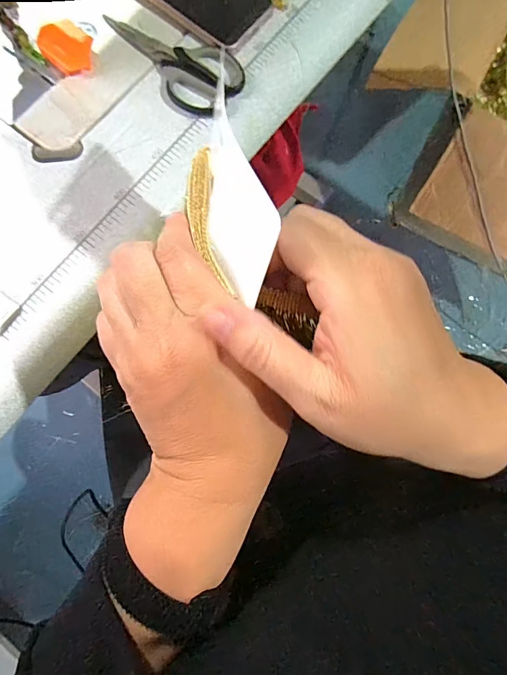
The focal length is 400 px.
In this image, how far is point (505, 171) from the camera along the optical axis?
0.800 metres

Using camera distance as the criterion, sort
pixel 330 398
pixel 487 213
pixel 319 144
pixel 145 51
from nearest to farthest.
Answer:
pixel 330 398 → pixel 145 51 → pixel 487 213 → pixel 319 144

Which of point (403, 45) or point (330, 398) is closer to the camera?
point (330, 398)

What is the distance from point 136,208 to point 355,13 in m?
0.316

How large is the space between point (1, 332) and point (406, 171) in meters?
1.131

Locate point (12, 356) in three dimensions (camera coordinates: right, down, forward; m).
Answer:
(-0.191, 0.016, 0.310)

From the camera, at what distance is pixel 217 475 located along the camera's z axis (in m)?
0.181

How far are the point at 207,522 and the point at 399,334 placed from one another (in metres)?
0.123

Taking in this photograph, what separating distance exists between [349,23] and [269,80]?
0.121m

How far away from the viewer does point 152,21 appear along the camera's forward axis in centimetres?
39.0

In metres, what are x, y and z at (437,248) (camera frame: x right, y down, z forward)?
(0.524, -0.250, 1.164)

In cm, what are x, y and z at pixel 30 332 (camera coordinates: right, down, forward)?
(-18.0, -0.3, 31.7)

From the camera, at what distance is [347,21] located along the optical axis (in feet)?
1.397

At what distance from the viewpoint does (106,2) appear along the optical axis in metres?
0.390

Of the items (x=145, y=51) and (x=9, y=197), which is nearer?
(x=9, y=197)

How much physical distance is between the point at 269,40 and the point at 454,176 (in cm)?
58.2

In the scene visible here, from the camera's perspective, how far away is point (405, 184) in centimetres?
114.2

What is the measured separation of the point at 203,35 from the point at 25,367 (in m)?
0.345

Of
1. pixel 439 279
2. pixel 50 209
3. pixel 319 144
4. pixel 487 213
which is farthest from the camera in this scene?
pixel 319 144

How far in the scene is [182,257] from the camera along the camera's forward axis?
0.591 ft

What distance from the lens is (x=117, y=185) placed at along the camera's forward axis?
0.348 meters

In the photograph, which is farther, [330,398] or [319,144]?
[319,144]

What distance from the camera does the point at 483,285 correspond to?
115.8cm
